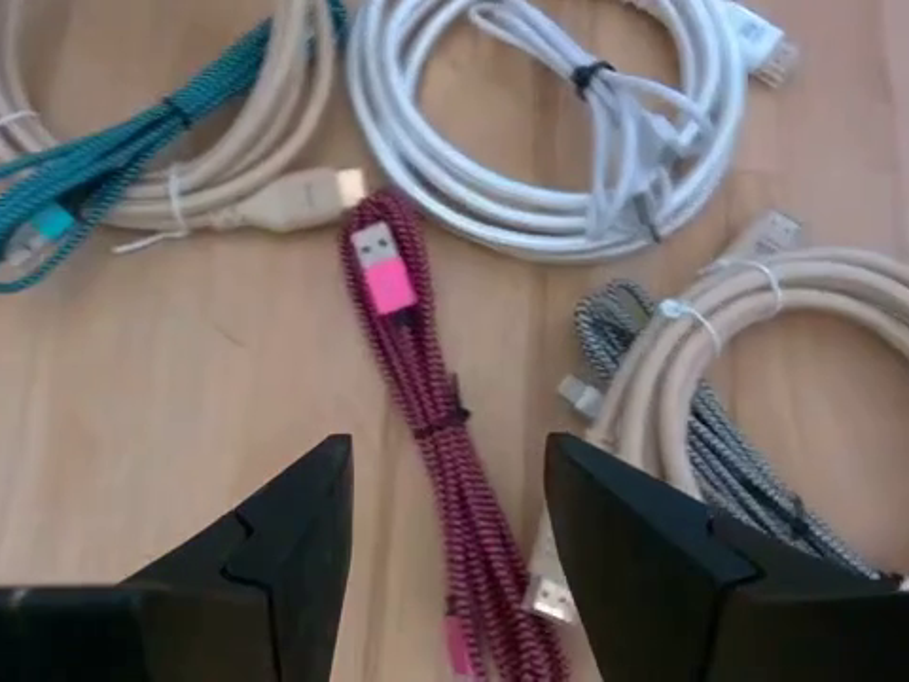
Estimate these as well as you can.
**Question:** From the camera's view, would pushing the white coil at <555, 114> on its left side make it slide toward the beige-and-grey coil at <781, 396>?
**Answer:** Yes

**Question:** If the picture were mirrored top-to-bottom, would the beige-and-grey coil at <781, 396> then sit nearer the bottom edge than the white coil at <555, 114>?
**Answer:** No

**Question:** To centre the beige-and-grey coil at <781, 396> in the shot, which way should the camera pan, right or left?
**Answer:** Right

